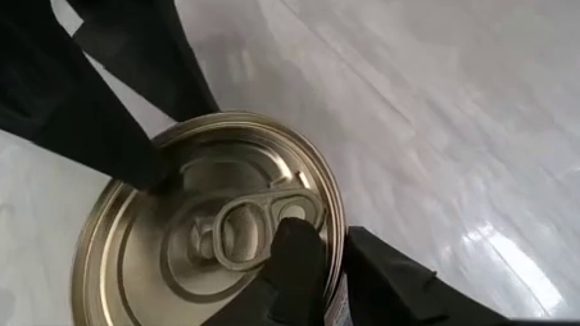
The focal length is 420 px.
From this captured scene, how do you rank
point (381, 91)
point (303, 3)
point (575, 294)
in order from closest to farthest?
point (575, 294)
point (381, 91)
point (303, 3)

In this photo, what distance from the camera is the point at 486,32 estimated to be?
149 mm

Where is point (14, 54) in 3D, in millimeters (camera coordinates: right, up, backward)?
(-67, 27, -101)

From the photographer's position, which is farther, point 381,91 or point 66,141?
point 381,91

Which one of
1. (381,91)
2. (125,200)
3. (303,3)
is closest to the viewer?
(125,200)

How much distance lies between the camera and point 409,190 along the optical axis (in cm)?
13.3

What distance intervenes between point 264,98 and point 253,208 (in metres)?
0.060

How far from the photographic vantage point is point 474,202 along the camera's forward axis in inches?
4.92

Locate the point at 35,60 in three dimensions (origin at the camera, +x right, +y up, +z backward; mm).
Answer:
(-63, 25, -103)

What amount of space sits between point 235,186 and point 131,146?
3.2 centimetres

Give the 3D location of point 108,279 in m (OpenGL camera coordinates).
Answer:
(-0.053, -0.034, -0.120)

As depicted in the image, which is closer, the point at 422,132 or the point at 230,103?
the point at 422,132

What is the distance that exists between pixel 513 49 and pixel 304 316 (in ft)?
0.420

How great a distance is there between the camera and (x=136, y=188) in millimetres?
123

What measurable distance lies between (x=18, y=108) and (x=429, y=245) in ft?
0.393

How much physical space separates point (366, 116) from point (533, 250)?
6.8cm

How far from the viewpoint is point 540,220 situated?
0.117 m

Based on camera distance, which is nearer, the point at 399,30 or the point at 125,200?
the point at 125,200

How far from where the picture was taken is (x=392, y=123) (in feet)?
0.475

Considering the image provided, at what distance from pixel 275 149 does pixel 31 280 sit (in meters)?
0.121

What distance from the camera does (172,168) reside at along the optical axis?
0.129m

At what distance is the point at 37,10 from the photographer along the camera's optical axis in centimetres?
10.3

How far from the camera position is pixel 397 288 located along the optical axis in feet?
0.227
